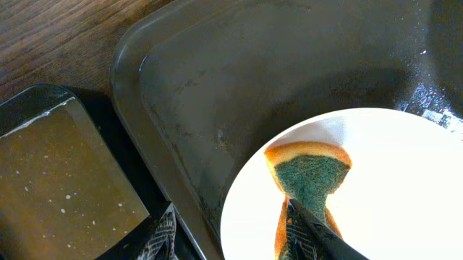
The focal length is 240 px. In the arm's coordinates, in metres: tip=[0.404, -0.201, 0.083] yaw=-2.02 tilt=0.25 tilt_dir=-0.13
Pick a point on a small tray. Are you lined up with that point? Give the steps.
Small tray: pixel (232, 68)
Where the gripper would land: (239, 150)
Offset right in the image: about -0.007 m
Offset up in the image: about 0.061 m
Image right, in the arm's axes = (cos(yaw), sin(yaw)) = (cos(-2.02), sin(-2.02)) = (-0.434, -0.901)
Image up, in the arm's axes = (-sin(yaw), cos(yaw)) = (0.901, -0.434)
Move = offset right * image right + offset up * image up = -0.007 * (-0.434, -0.901) + 0.061 * (0.901, -0.434) = (0.058, -0.020) m
Target = tip + move = (0.404, -0.201) + (0.058, -0.020) = (0.462, -0.221) m
Distance to move = sqrt(0.058^2 + (-0.020)^2) = 0.061 m
Lined up (within 0.02 m)? 0.061 >= 0.02, so no
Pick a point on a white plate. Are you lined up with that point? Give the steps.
White plate: pixel (394, 204)
Where the gripper would land: (239, 150)
Offset right in the image: about 0.120 m
Offset up in the image: about -0.040 m
Image right, in the arm's axes = (cos(yaw), sin(yaw)) = (cos(-2.02), sin(-2.02)) = (-0.434, -0.901)
Image up, in the arm's axes = (-sin(yaw), cos(yaw)) = (0.901, -0.434)
Move = offset right * image right + offset up * image up = 0.120 * (-0.434, -0.901) + (-0.040) * (0.901, -0.434) = (-0.088, -0.091) m
Target = tip + move = (0.404, -0.201) + (-0.088, -0.091) = (0.316, -0.292) m
Distance to move = sqrt((-0.088)^2 + (-0.091)^2) = 0.127 m
Lined up (within 0.02 m)? 0.127 >= 0.02, so no
